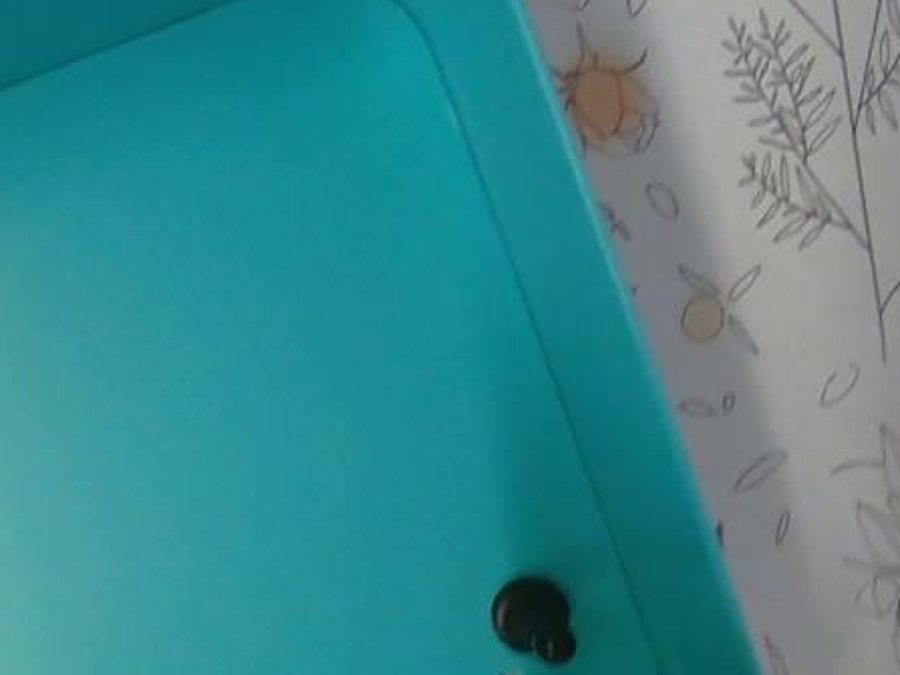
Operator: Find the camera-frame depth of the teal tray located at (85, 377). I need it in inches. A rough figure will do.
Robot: About 7 inches.
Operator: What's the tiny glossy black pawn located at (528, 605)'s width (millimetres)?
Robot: About 16 millimetres.
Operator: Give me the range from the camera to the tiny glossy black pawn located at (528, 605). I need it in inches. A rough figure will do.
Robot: About 7 inches.
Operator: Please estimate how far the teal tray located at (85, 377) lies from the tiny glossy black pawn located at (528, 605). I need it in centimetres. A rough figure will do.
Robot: About 10 centimetres.
